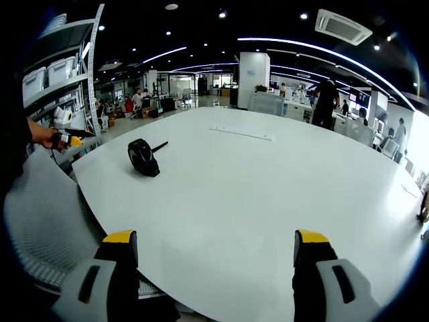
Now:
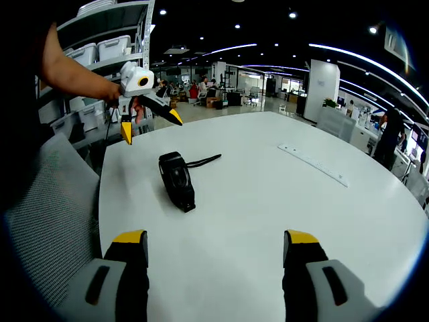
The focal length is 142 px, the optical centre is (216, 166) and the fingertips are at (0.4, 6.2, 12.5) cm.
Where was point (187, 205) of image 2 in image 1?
[155, 171]
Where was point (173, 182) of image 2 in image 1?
[143, 156]
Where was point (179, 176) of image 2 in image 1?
[147, 151]
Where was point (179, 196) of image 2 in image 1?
[148, 166]
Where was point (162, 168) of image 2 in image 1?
[133, 150]
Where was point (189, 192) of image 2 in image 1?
[154, 163]
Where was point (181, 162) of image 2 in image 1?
[145, 143]
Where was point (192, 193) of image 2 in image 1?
[156, 164]
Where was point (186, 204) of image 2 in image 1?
[154, 170]
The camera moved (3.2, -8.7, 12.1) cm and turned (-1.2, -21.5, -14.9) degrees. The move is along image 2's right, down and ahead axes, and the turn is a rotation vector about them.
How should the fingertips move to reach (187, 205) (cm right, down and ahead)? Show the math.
In image 1: (155, 171)
Lens distortion: too large to triangulate
Depth ≈ 24.4 cm
Right of the camera ≈ -5.2 cm
Down from the camera ≈ 7.2 cm
From the fingertips = (right, down, depth) - fingertips = (-5.2, 7.2, 24.4) - (0.4, 6.2, 12.5) = (-5.6, 1.0, 11.9) cm
Between the fingers? no
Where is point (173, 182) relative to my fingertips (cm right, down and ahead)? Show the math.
In image 1: (143, 156)
Lens distortion: too large to triangulate
Depth ≈ 23.1 cm
Right of the camera ≈ -7.2 cm
Down from the camera ≈ 2.7 cm
From the fingertips = (right, down, depth) - fingertips = (-7.2, 2.7, 23.1) - (0.4, 6.2, 12.5) = (-7.6, -3.5, 10.6) cm
Between the fingers? no
